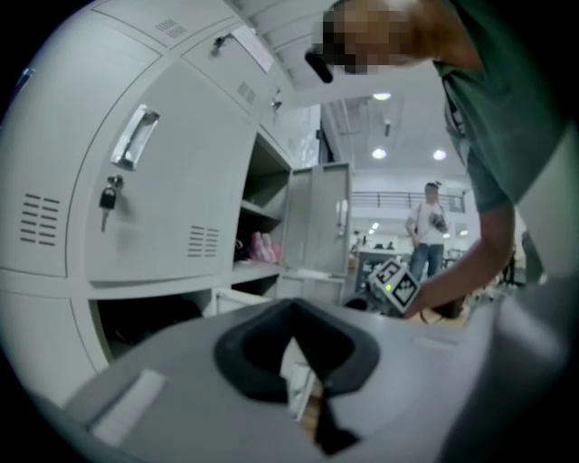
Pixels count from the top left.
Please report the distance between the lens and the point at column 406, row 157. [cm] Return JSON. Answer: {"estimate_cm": 440.1}
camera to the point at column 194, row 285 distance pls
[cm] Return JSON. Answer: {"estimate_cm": 23.0}
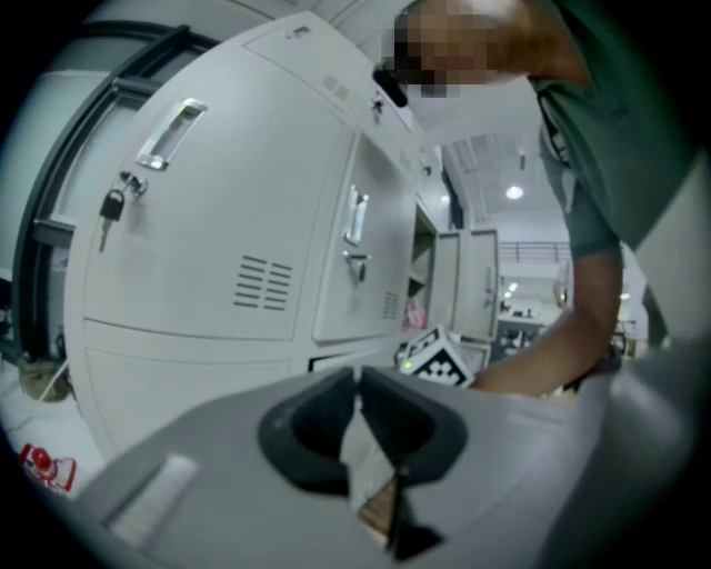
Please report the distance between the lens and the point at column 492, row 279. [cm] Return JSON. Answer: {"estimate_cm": 51.1}
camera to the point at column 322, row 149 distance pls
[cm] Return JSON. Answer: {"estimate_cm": 23.4}
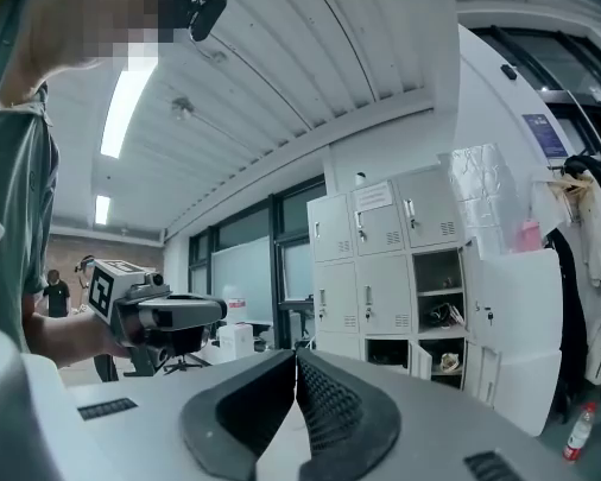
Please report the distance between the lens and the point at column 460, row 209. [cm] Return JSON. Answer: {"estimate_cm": 75.8}
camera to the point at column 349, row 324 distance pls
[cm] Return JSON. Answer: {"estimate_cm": 95.9}
